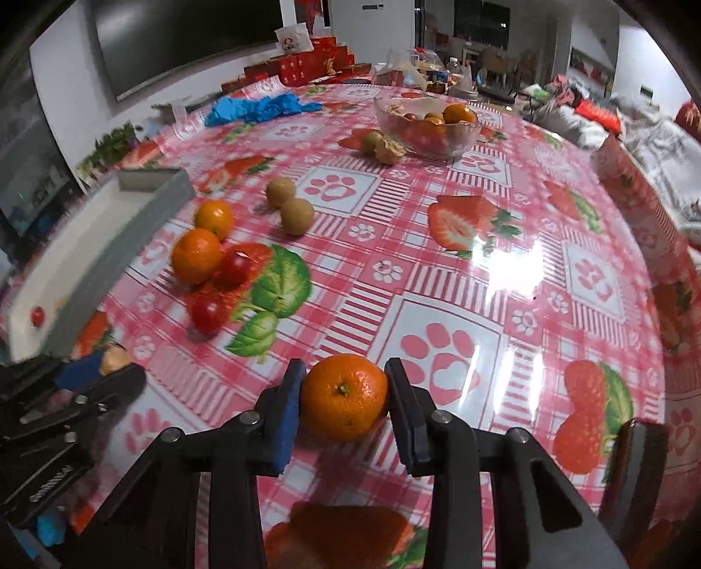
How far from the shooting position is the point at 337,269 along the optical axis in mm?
174

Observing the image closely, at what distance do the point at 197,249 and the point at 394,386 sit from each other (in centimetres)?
14.4

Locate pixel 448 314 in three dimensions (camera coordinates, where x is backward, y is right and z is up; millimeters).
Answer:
(-151, 62, -9)

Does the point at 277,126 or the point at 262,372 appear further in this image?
the point at 277,126

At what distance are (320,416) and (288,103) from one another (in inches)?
19.40

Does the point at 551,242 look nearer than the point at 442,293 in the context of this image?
No

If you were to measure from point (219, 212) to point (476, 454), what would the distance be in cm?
21.0

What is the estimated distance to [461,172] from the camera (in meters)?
0.240

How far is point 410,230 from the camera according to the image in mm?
192

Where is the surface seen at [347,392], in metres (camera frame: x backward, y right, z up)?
(-0.095, 0.001, -0.034)

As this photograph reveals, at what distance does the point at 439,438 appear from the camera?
7.0 cm

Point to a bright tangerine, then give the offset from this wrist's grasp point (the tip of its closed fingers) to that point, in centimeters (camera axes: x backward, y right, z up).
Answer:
(344, 396), offset (3.5, -0.1, 0.1)

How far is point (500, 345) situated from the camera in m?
0.136

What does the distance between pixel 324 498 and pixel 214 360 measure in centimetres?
9.8

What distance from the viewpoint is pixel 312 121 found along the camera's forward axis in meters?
0.345

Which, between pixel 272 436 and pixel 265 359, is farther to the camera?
pixel 265 359

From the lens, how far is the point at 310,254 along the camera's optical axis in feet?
0.602

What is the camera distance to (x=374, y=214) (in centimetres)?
20.4
